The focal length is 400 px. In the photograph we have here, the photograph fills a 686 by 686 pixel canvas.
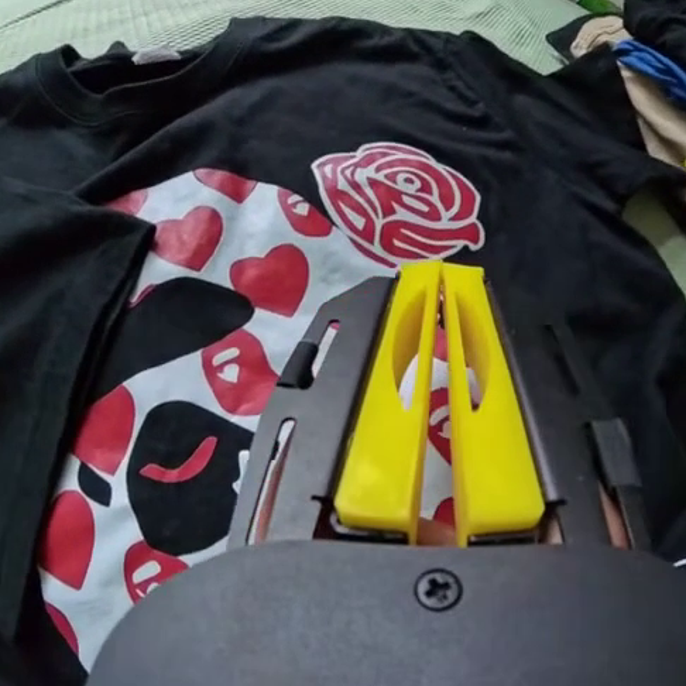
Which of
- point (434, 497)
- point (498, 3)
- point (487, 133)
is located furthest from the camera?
point (498, 3)

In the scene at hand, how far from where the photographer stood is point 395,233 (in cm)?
24.3

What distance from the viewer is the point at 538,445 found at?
0.230ft

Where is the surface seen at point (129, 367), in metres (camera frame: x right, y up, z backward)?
(-0.110, -0.015, -0.193)

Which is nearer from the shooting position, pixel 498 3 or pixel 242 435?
pixel 242 435

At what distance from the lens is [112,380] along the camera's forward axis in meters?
0.190

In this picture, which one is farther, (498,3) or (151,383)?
(498,3)

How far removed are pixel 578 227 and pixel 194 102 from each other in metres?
0.307

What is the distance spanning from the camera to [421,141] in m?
0.277

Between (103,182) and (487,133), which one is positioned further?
(487,133)

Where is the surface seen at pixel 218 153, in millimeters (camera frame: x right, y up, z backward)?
(-91, 124, -249)

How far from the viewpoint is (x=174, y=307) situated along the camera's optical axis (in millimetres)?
209

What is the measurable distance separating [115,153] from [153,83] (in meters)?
0.063

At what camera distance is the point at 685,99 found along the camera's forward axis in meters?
0.241

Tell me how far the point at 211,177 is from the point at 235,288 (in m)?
0.082

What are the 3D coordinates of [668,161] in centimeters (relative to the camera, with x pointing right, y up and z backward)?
(33.4, 18.7, -28.8)

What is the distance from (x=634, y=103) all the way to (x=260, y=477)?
0.486 m

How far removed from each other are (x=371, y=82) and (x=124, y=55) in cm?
21.3

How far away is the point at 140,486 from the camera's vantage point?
17.1 centimetres

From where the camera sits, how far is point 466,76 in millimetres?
310

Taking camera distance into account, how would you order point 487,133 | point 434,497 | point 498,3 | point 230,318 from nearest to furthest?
point 434,497 → point 230,318 → point 487,133 → point 498,3

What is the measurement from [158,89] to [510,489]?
0.328 m

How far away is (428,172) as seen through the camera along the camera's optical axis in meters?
0.263
